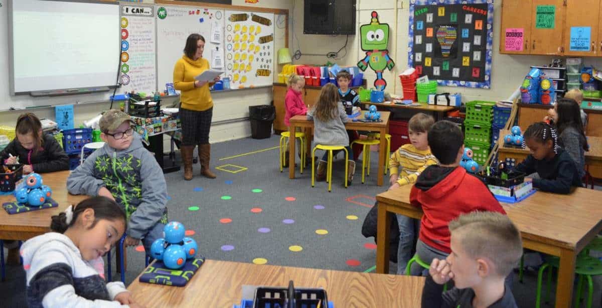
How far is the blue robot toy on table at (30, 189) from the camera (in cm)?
283.4
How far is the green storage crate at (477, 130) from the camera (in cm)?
704.7
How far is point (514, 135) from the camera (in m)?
4.465
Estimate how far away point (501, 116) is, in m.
6.816
